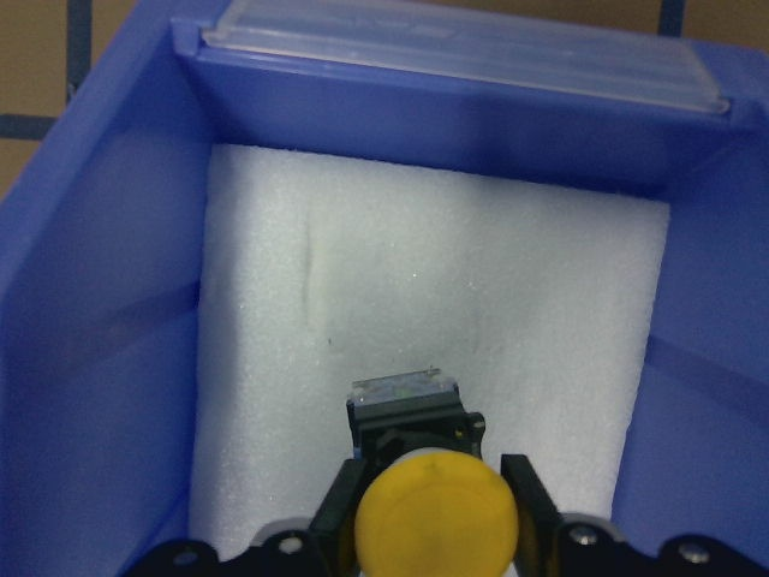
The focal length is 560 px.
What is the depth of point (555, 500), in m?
0.220
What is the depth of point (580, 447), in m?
0.217
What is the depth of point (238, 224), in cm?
20.4
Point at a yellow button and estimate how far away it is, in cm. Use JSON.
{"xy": [436, 516], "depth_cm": 13.0}
